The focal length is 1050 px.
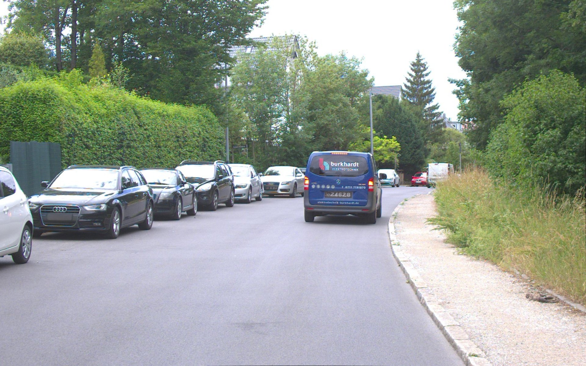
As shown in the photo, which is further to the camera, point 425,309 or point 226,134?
point 226,134

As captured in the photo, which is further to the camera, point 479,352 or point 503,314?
point 503,314

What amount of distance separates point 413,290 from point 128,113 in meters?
22.7

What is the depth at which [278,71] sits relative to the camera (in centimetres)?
7373

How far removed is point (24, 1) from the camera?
50237 mm

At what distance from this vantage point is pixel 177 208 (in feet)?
87.3

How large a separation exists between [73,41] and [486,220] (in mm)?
42643

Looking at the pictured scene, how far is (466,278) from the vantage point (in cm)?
1362

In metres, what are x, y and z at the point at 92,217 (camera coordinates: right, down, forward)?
(-3.74, 0.71, 19.69)

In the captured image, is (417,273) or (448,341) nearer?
(448,341)

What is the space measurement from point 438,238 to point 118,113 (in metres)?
14.9

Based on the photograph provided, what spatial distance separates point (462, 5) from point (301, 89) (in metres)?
32.8

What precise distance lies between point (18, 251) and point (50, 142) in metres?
14.2

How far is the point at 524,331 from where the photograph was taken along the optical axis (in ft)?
30.0

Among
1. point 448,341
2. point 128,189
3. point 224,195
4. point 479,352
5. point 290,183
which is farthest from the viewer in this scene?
point 290,183

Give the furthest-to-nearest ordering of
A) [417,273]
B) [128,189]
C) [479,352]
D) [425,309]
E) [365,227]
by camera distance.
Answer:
[365,227] → [128,189] → [417,273] → [425,309] → [479,352]

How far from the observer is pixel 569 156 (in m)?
21.6

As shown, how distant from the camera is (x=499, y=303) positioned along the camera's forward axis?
11.1 metres

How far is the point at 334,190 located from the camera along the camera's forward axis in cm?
2610

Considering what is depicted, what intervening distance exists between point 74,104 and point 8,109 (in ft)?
5.80

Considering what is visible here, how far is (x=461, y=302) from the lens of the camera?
36.9 feet

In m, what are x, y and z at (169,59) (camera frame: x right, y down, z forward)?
(-6.20, -6.05, 53.26)

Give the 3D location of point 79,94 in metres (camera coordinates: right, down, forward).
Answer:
(-6.19, -2.47, 30.57)
